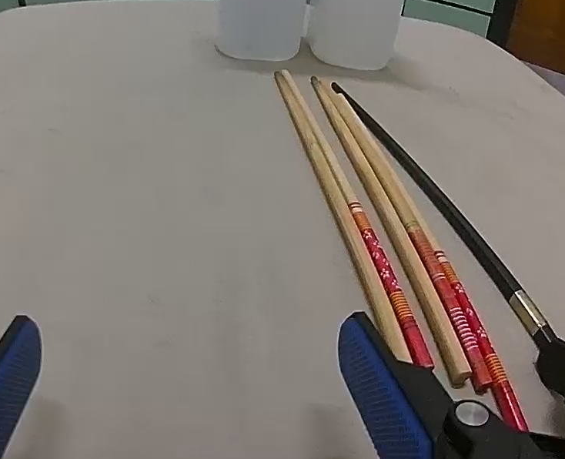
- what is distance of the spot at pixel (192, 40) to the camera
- 35.9 centimeters
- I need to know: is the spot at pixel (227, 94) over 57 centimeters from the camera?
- No
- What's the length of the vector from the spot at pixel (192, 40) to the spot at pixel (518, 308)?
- 31.0 centimeters
